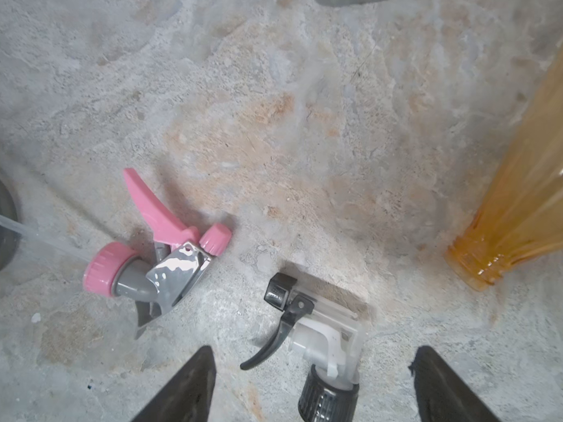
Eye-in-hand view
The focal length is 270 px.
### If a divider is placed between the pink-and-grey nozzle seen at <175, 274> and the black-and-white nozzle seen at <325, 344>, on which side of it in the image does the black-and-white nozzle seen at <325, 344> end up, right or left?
right

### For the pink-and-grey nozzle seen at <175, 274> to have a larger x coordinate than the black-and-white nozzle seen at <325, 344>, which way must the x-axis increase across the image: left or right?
left

